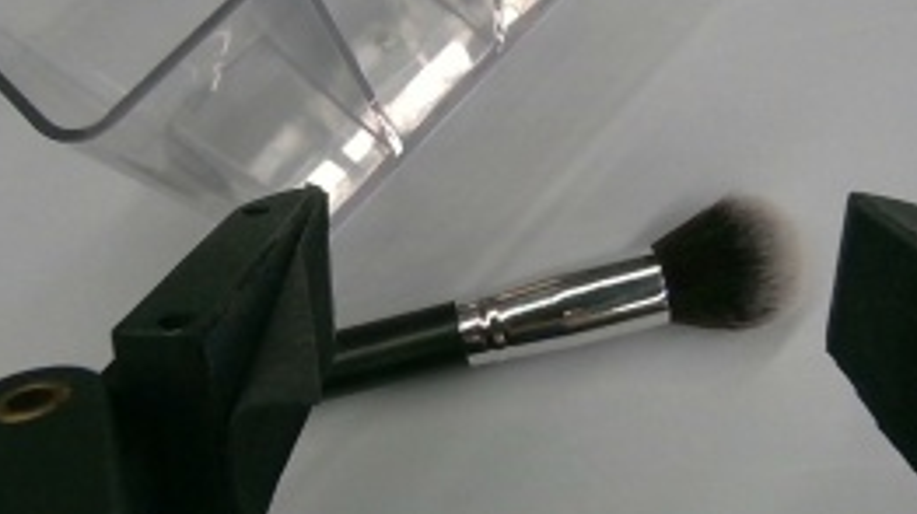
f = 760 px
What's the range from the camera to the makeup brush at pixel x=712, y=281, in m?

0.18 m.

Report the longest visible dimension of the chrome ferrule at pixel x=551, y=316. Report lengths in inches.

2 in.

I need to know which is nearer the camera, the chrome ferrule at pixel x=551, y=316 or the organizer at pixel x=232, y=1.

The organizer.

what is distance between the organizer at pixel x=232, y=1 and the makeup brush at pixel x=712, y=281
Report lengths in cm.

12 cm.

